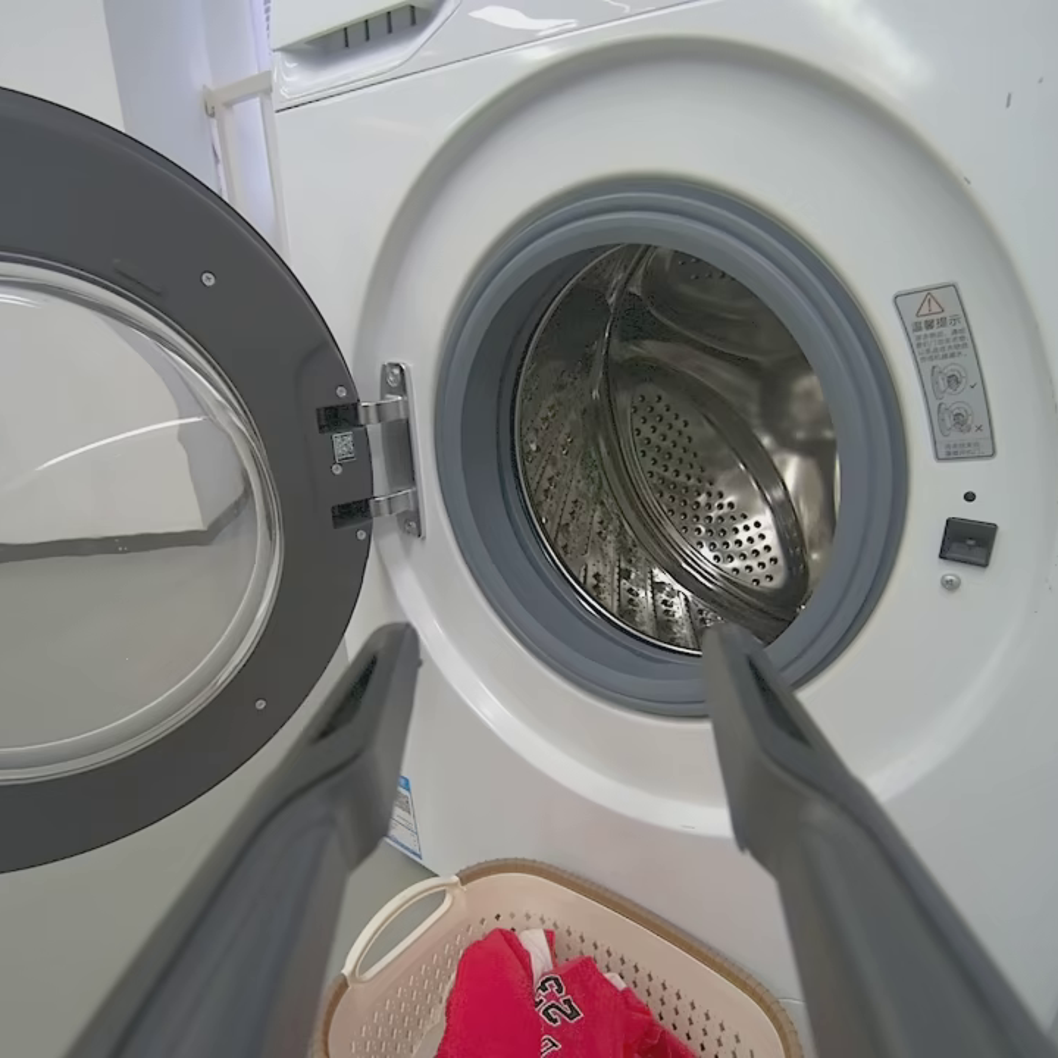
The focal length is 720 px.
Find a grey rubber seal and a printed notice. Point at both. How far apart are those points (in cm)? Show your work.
Grey rubber seal: pixel (685, 218), depth ≈ 38.6 cm
Printed notice: pixel (932, 313), depth ≈ 33.0 cm
Gap in the image plane ≈ 12.6 cm
Depth gap = 38.6 − 33.0 = 5.6 cm
Straight-line distance = √(gap in the image plane² + depth gap²) = √(12.6² + 5.6²) = 13.8 cm
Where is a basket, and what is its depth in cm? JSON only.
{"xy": [384, 1019], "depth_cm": 53.4}
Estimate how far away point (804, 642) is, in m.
0.42
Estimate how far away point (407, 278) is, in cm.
52.7
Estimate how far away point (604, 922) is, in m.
0.57
